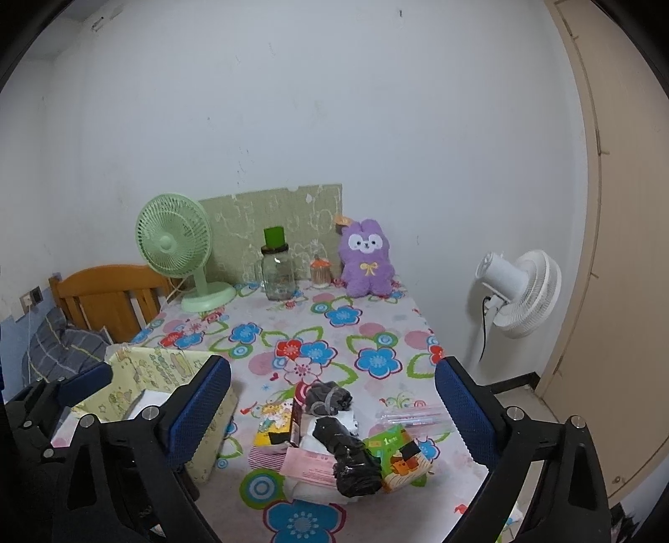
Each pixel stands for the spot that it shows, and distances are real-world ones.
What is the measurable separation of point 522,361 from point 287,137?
55.10 inches

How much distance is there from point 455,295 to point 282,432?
30.15 inches

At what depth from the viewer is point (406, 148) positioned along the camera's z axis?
650 millimetres

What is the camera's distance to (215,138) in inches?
24.40

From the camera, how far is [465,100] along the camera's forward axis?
0.57 meters

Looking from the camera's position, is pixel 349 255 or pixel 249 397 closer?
pixel 249 397

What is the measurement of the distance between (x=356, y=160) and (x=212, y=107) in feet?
1.56

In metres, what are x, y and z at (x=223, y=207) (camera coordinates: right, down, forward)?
(-0.332, -0.241, 0.710)

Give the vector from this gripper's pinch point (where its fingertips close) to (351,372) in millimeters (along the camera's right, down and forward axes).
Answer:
(30, 105, 277)

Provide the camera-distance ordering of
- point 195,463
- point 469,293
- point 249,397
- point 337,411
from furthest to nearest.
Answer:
point 469,293, point 249,397, point 337,411, point 195,463

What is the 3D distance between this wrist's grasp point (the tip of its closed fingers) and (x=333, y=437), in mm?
156

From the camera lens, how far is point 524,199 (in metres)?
0.69

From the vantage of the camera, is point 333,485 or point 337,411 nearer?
point 333,485

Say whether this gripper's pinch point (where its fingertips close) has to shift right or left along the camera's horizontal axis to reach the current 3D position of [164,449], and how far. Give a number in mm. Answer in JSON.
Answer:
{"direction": "left", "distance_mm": 53}

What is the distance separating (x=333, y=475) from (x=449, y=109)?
2.947 ft

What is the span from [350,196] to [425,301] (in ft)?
1.42

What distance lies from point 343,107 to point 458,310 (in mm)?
773

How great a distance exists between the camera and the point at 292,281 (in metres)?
0.68

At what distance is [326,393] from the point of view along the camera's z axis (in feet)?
1.06

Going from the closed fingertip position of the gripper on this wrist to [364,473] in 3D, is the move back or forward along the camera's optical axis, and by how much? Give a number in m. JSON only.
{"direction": "forward", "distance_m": 0.069}

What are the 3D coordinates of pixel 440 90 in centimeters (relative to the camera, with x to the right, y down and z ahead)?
(32.7, -59.7, 56.2)

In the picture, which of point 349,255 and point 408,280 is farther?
point 408,280

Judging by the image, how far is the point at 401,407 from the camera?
0.33 metres

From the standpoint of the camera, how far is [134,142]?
23.08 inches

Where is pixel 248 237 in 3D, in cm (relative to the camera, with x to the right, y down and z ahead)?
(-25.7, -15.0, 75.1)

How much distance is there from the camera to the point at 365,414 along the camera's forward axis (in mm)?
322

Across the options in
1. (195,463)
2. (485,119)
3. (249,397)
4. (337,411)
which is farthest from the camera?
(485,119)
